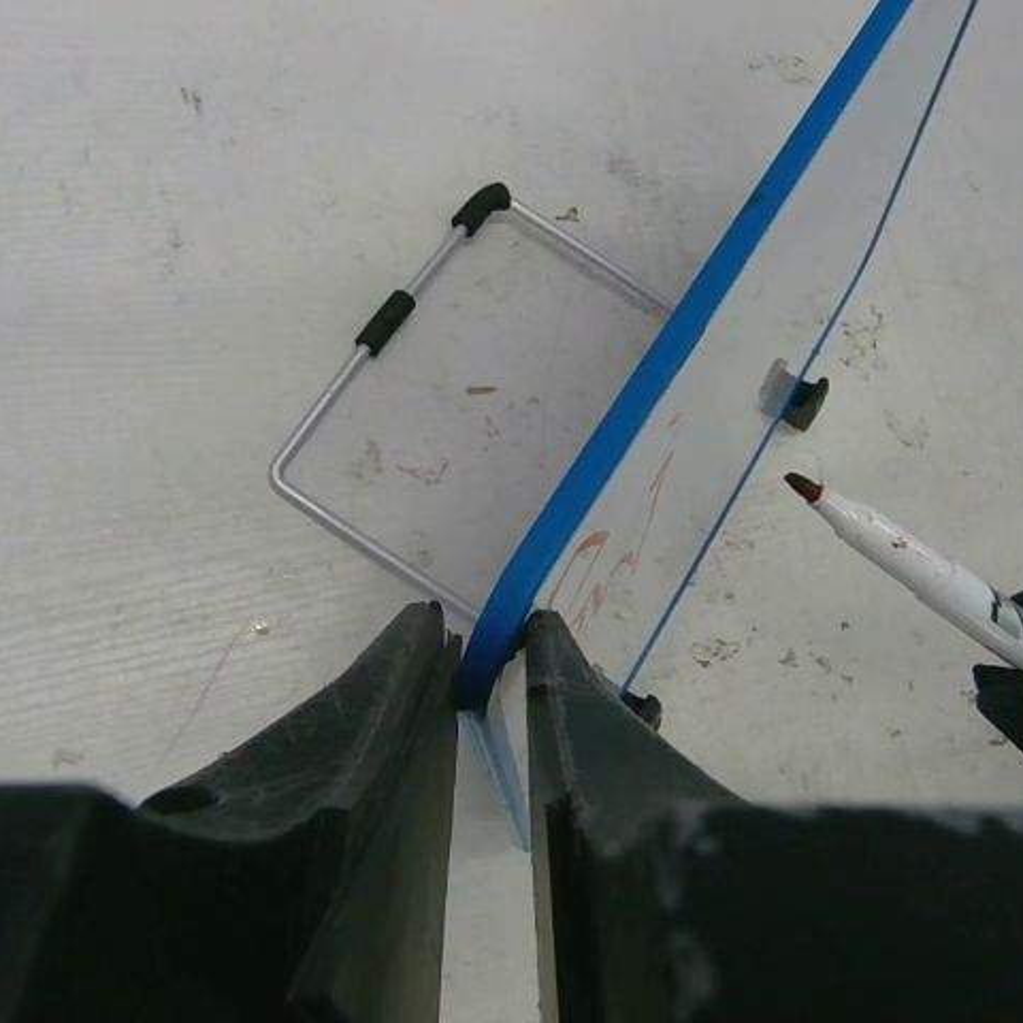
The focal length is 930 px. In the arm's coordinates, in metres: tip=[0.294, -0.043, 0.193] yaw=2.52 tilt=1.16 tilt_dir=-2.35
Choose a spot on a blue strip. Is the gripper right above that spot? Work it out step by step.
Blue strip: at (493, 640)
Where the gripper would land: (485, 628)
Offset right in the image ~ -0.004 m
Offset up in the image ~ -0.004 m
Image right, in the arm's axes = (cos(yaw), sin(yaw)) = (cos(2.52), sin(2.52)) = (-0.813, 0.582)
Image up, in the arm's axes = (-sin(yaw), cos(yaw)) = (-0.582, -0.813)
Move = offset right * image right + offset up * image up = -0.004 * (-0.813, 0.582) + (-0.004) * (-0.582, -0.813) = (0.006, 0.001) m
Target = tip + move = (0.294, -0.043) + (0.006, 0.001) = (0.300, -0.042) m
Length of the move = sqrt(0.006**2 + 0.001**2) = 0.006 m
Lined up (within 0.02 m)? 0.006 < 0.02, so yes
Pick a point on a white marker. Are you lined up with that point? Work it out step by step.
White marker: at (951, 591)
Where the gripper would land: (485, 628)
Offset right in the image ~ 0.088 m
Offset up in the image ~ 0.010 m
Image right, in the arm's axes = (cos(yaw), sin(yaw)) = (cos(2.52), sin(2.52)) = (-0.813, 0.582)
Image up, in the arm's axes = (-sin(yaw), cos(yaw)) = (-0.582, -0.813)
Move = offset right * image right + offset up * image up = 0.088 * (-0.813, 0.582) + 0.010 * (-0.582, -0.813) = (-0.077, 0.043) m
Target = tip + move = (0.294, -0.043) + (-0.077, 0.043) = (0.217, 0.000) m
Length of the move = sqrt((-0.077)**2 + 0.043**2) = 0.088 m
Lined up (within 0.02 m)? 0.088 >= 0.02, so no
